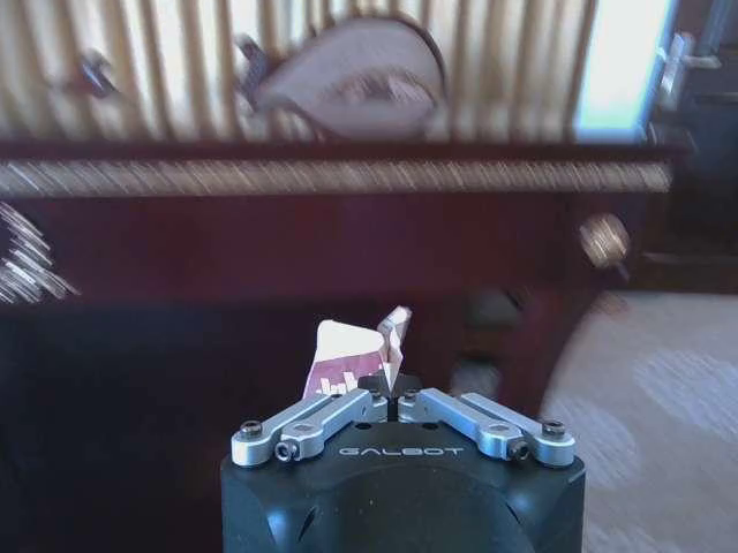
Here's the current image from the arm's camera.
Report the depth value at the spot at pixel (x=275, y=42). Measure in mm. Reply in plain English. Somewhere near 2071 mm.
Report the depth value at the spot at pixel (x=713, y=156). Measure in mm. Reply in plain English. Somewhere near 1696 mm.
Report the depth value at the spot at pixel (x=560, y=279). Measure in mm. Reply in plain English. Somewhere near 520 mm.
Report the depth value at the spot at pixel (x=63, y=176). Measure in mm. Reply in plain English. Somewhere near 400 mm.
